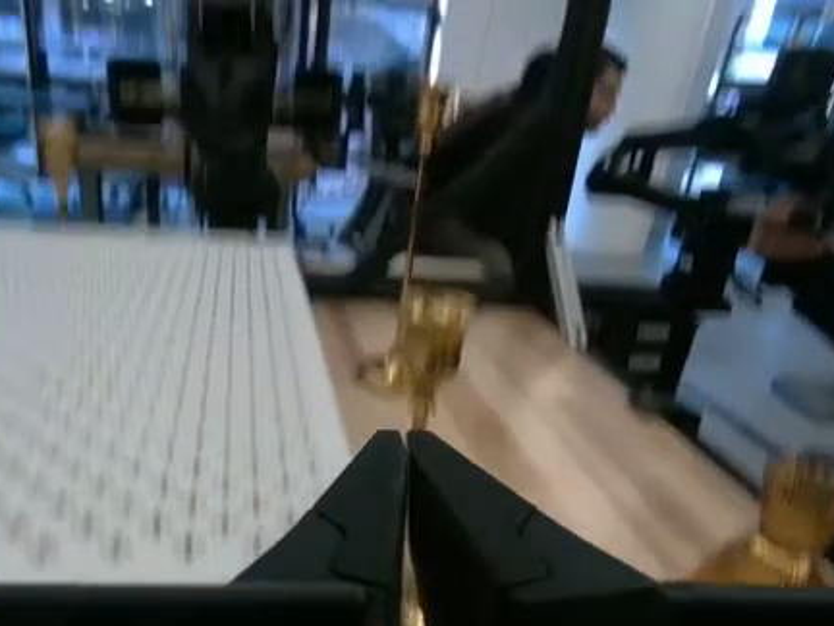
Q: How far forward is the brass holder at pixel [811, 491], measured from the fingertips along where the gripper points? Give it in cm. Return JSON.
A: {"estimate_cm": 15.7}
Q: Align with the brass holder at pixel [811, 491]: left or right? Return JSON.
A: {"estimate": "right"}
